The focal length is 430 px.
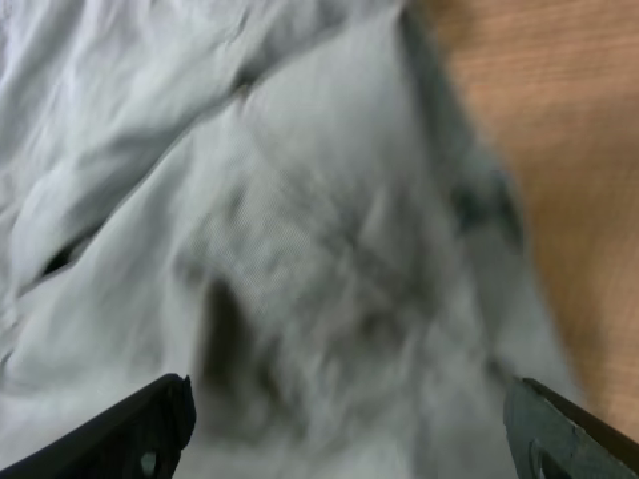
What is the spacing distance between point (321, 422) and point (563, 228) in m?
0.10

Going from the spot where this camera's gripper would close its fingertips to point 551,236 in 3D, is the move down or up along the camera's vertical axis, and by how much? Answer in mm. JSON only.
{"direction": "up", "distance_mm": 36}

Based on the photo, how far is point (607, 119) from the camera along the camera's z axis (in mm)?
112

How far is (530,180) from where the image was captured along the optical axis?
121mm

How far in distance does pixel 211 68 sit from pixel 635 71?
0.550 ft

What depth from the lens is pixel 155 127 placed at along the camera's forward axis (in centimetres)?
21.9

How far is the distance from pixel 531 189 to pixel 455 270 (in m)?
0.03

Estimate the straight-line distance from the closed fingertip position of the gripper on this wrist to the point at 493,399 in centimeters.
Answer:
4.9

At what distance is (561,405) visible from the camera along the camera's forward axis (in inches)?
2.92

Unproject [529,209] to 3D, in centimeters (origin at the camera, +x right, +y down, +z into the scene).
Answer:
(6.1, -0.9, 12.1)

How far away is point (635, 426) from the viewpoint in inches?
3.95

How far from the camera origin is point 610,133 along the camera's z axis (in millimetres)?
111

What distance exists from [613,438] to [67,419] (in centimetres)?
24.9

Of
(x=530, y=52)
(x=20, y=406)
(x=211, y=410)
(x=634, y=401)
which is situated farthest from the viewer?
(x=20, y=406)

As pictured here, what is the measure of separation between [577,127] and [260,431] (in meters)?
0.14

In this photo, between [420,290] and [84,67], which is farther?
[84,67]

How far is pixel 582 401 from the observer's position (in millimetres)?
107

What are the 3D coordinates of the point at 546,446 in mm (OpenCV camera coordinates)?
(41, 37, 75)

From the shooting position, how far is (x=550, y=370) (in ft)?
0.37

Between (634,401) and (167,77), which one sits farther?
(167,77)

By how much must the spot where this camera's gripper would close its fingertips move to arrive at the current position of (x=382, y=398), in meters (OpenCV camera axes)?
(0.014, 0.015, 0.039)

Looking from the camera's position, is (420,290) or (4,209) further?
(4,209)

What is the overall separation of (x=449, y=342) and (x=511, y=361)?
1.8 centimetres

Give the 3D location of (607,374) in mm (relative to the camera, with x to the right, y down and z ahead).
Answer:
(74, 35, 105)

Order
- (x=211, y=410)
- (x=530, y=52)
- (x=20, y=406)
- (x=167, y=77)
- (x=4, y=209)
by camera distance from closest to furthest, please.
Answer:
1. (x=530, y=52)
2. (x=211, y=410)
3. (x=167, y=77)
4. (x=20, y=406)
5. (x=4, y=209)

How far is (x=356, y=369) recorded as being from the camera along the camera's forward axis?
5.45 inches

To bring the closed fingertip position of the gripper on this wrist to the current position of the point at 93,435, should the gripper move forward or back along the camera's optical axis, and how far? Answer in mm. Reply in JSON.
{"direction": "back", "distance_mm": 29}
